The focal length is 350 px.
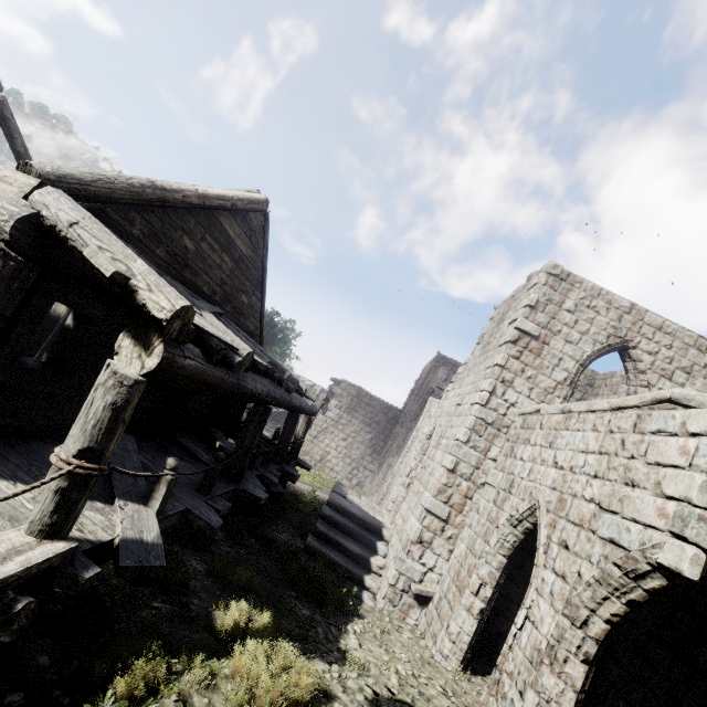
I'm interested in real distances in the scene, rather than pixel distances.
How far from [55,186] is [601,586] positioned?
8.68 m

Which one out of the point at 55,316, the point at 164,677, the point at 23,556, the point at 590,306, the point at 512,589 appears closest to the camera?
the point at 23,556

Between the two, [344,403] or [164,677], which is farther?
[344,403]

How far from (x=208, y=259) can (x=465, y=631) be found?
31.5 ft

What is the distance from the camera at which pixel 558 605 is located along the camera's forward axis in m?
5.18

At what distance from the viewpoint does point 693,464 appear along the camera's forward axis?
4332 mm

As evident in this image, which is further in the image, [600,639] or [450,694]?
[450,694]

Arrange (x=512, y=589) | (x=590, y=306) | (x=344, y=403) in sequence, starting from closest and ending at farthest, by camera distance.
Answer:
(x=512, y=589) < (x=590, y=306) < (x=344, y=403)

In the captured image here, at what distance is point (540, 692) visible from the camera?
184 inches

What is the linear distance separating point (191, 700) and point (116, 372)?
3.40 metres

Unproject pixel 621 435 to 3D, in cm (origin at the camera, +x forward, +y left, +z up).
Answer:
(578, -438, -135)

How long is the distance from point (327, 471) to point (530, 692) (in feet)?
64.5

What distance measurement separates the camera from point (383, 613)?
901 centimetres

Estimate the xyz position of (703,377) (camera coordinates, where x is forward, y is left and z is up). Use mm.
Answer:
(10148, -10037, -682)

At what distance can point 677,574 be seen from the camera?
13.0 ft

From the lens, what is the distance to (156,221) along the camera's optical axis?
6.22 metres

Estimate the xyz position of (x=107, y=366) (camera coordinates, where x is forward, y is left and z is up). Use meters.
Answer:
(3.61, 2.51, -0.13)

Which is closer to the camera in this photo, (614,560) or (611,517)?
(614,560)

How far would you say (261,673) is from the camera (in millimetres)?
4059

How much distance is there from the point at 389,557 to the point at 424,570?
1.48 m

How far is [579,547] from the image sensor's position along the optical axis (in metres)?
5.38

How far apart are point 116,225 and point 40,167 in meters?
1.32

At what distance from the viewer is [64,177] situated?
4.51 meters
